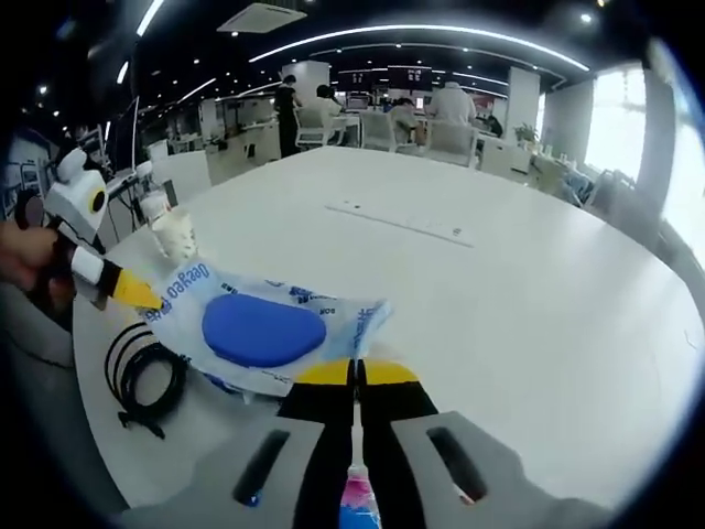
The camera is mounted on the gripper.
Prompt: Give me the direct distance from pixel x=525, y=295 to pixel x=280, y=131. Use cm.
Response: Looks like 387cm.

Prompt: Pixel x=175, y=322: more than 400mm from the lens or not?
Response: no

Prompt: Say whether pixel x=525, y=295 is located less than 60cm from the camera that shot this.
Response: yes

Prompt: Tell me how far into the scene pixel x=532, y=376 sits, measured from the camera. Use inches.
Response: Maybe 6in.

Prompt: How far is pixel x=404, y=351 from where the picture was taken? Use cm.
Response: It's roughly 21cm from the lens.

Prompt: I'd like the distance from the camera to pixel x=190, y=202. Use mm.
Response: Estimated at 540mm.

